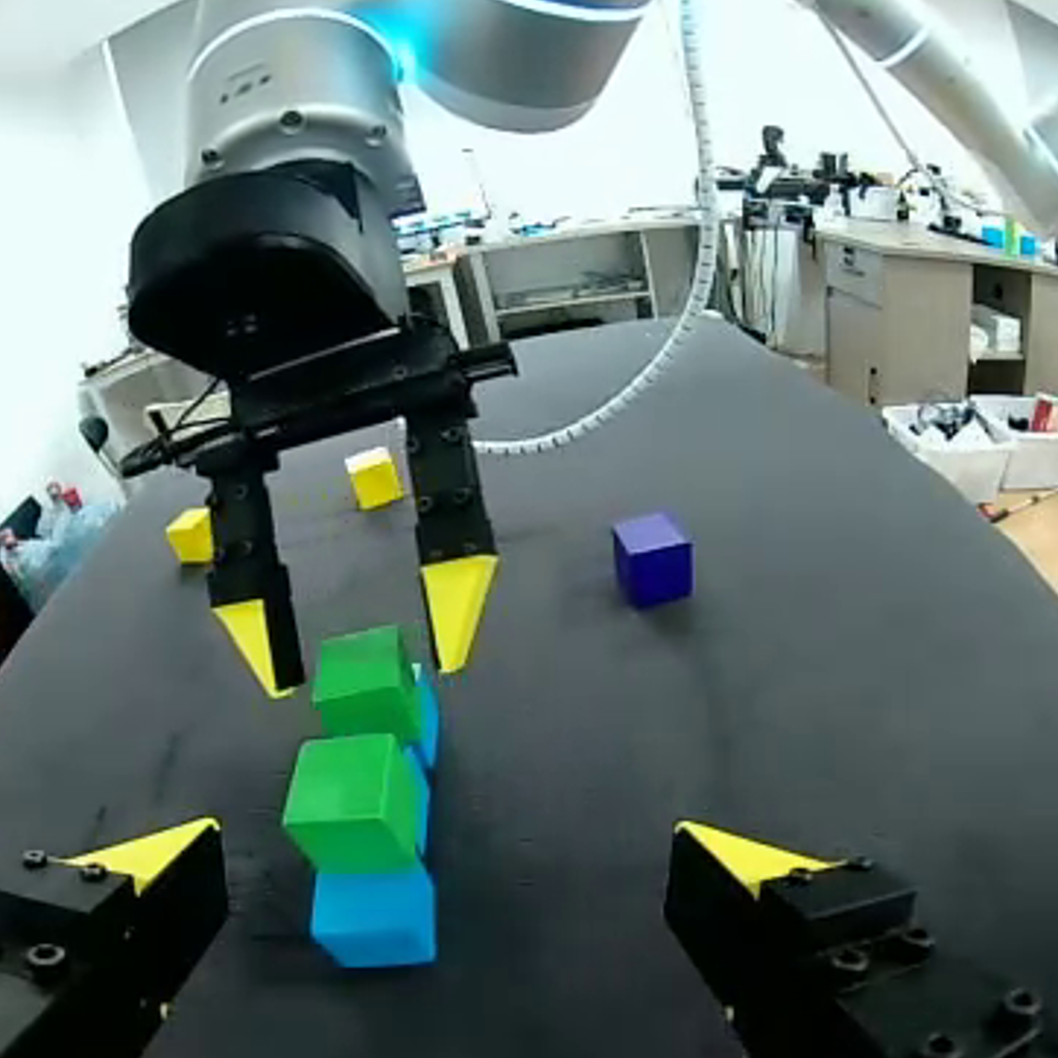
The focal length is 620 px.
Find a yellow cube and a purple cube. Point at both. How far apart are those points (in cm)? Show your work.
Yellow cube: pixel (372, 469), depth ≈ 41.3 cm
Purple cube: pixel (653, 547), depth ≈ 26.3 cm
Difference across the image ≈ 15.8 cm
Depth difference = 41.3 − 26.3 = 15.0 cm
Straight-line distance = √(difference across the image² + depth difference²) = √(15.8² + 15.0²) = 21.8 cm
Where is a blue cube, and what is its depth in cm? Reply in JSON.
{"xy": [372, 922], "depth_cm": 15.9}
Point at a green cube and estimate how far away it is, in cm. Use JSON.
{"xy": [352, 805], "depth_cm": 16.0}
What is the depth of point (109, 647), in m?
0.370
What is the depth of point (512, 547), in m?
0.346
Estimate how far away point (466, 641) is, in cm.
18.4
